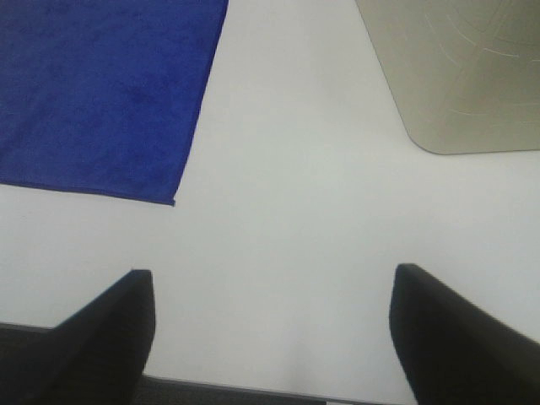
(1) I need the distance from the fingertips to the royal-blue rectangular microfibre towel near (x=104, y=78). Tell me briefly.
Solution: Estimated at 16.2 inches.
